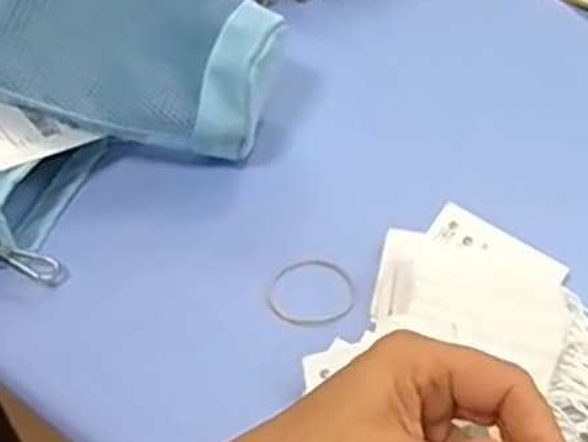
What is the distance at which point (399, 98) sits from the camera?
2.032ft

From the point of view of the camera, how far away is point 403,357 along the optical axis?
279 millimetres

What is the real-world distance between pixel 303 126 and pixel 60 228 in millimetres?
173

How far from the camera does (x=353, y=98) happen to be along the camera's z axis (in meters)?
0.61

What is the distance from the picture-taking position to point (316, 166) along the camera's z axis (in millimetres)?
587

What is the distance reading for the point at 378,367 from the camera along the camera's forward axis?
27.9 centimetres

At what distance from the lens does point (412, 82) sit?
0.63 meters

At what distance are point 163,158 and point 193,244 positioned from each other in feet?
0.25

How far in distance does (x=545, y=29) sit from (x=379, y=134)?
16.1 cm

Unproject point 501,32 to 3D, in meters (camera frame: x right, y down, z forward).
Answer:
(0.158, -0.142, 0.649)

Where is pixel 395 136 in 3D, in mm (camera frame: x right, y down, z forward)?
(72, -58, 602)

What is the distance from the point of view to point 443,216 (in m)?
0.50

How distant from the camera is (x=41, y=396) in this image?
0.53 m

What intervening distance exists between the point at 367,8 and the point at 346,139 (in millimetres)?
134

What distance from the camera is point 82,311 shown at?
526 millimetres

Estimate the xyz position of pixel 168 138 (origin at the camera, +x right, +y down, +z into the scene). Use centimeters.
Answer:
(-7.5, -5.0, 54.8)
